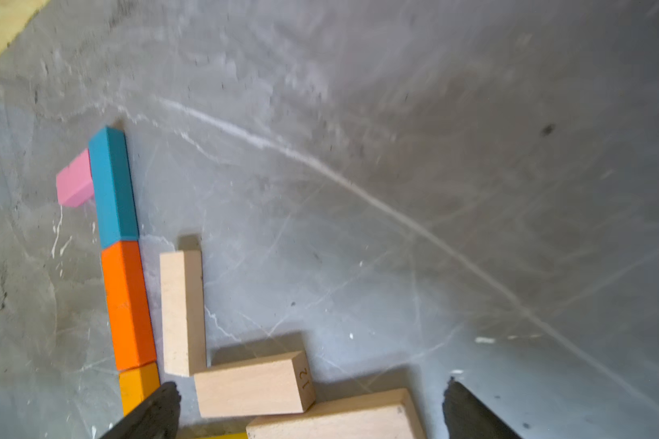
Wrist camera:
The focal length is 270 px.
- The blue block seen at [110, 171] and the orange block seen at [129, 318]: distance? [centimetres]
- I get 11.2 cm.
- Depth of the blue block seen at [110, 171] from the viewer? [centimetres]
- It's roughly 22.1 cm from the lens.
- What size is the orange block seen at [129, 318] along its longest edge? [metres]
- around 0.090 m
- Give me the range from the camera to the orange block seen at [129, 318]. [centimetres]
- The camera is 20.4 cm from the orange block seen at [129, 318].
